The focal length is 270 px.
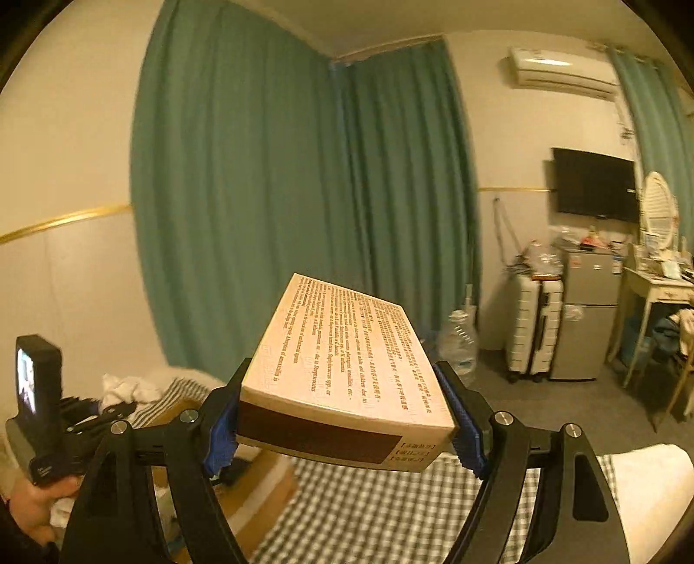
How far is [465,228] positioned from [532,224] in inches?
19.14

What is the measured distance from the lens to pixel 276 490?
29.5 centimetres

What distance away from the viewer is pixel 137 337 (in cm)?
64.0

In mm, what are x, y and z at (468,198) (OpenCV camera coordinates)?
(815, -623, 1589)

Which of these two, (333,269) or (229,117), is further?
(333,269)

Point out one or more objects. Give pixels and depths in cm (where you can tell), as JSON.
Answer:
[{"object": "dressing table", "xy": [651, 291]}, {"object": "cardboard box", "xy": [265, 490], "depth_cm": 27.1}, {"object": "flat cream medicine box", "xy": [343, 365], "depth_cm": 9.7}]

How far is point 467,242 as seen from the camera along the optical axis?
1.696 m

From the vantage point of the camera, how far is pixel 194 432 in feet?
0.204

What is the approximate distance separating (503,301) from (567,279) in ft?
1.904

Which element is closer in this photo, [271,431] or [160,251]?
[271,431]

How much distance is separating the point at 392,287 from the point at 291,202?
1044mm

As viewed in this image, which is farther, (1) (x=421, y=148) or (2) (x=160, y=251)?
(1) (x=421, y=148)

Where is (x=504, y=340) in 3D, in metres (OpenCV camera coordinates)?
(1.130, 0.355, 1.666)

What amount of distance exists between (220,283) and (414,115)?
1.718 meters

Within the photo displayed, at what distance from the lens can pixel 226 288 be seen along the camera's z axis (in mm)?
1027

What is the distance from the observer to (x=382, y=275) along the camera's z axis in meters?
2.049

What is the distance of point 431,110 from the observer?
1.522 meters

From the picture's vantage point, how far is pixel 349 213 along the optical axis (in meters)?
1.928
